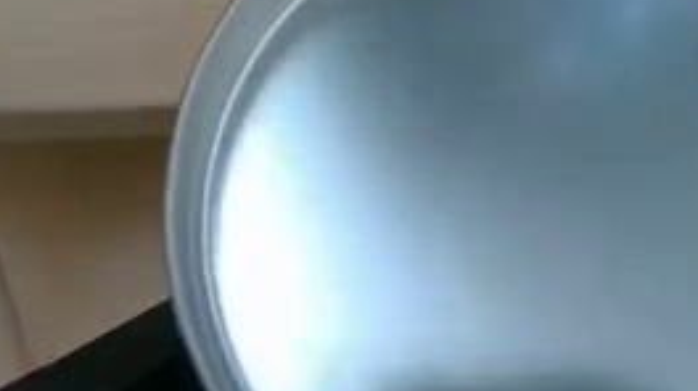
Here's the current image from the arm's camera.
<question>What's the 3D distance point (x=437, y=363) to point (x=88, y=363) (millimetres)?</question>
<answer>About 30 mm apart.</answer>
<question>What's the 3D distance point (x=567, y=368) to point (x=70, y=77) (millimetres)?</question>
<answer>About 94 mm apart.</answer>
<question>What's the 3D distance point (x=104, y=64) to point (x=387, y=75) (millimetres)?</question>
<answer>About 69 mm apart.</answer>
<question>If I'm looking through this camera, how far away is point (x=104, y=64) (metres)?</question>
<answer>Depth: 0.137 m.</answer>
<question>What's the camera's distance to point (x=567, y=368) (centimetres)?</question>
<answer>7.1 cm.</answer>
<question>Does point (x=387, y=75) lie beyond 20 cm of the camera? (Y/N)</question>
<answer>N</answer>
